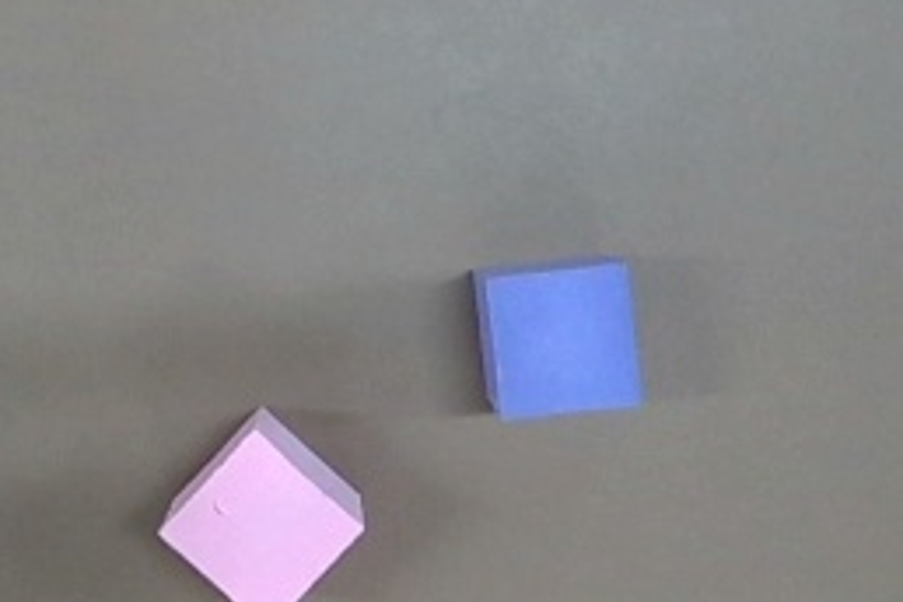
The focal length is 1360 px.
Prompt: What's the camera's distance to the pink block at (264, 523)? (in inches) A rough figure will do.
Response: 22 inches

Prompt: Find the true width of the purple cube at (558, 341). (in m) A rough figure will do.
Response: 0.06 meters

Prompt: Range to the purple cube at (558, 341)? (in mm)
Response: 558 millimeters

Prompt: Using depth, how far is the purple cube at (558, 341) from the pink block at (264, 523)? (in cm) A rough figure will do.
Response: 14 centimeters

